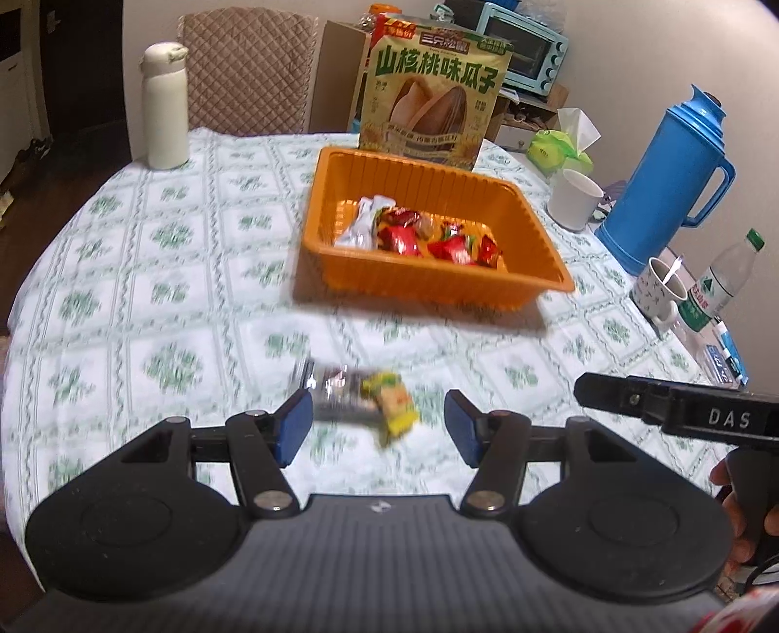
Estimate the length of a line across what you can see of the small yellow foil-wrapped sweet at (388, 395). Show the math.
Actual size ≈ 4.8 cm
Opposite edges: (377, 373), (405, 431)
Size in the image = √((405 − 377)² + (431 − 373)²) = 64 px
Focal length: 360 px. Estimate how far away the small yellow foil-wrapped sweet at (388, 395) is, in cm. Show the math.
Distance = focal length × actual size ÷ size in the image = 360 × 4.8 ÷ 64 = 27.0 cm
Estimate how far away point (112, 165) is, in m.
1.62
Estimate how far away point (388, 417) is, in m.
0.25
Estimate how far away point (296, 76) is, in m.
0.96
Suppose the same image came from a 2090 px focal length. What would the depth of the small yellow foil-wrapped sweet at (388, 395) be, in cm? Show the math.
Distance = focal length × actual size ÷ size in the image = 2090 × 4.8 ÷ 64 = 156.8 cm
